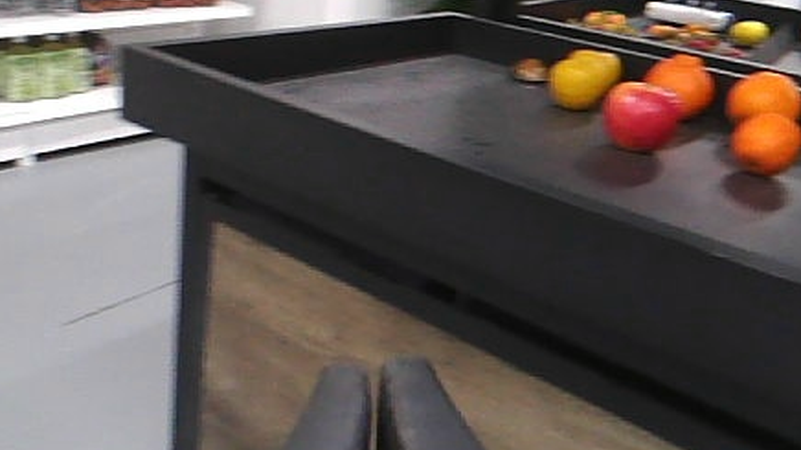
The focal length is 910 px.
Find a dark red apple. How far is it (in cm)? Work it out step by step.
Position in the image: (643, 111)
Endpoints: (604, 110), (676, 123)
Apparent size = √((676 − 604)² + (123 − 110)²) = 73 px
True size ≈ 9.1 cm
Distance = focal length × true size / apparent size = 910 × 9.1 / 73 = 113.4 cm
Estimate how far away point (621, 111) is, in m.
1.160
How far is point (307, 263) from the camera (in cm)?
111.9
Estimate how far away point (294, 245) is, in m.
1.124
